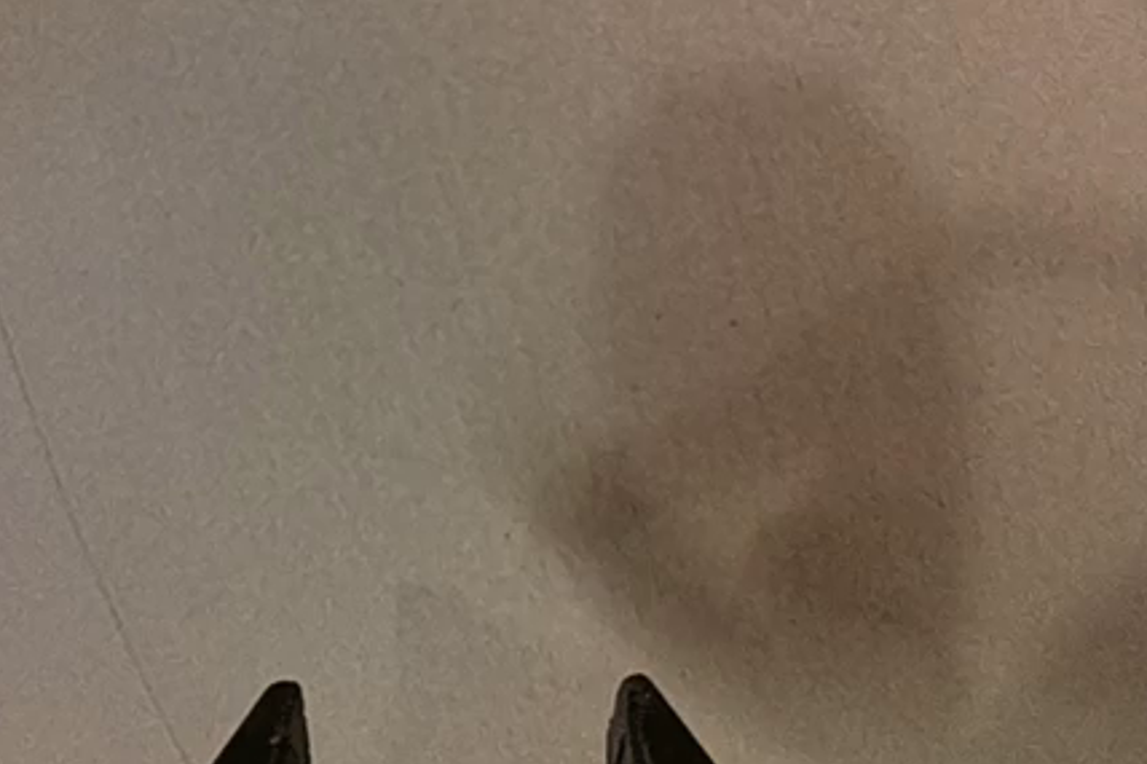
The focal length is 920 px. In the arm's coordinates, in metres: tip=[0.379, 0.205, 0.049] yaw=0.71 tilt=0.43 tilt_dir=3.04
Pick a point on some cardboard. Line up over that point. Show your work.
Cardboard: pixel (534, 167)
Spot straight below the gripper: (528, 581)
Error right in the picture ~ 0.001 m
Error up in the picture ~ 0.060 m
Picture right, in the arm's axes = (cos(yaw), sin(yaw)) = (cos(0.71), sin(0.71)) = (0.758, 0.652)
Picture up, in the arm's axes = (-sin(yaw), cos(yaw)) = (-0.652, 0.758)
Move = error right * picture right + error up * picture up = 0.001 * (0.758, 0.652) + 0.060 * (-0.652, 0.758) = (-0.038, 0.046) m
New position = tip + move = (0.379, 0.205) + (-0.038, 0.046) = (0.341, 0.251) m
Distance to move = sqrt((-0.038)**2 + 0.046**2) = 0.060 m
Lined up before the move (within 0.02 m)? 0.060 >= 0.02, so no
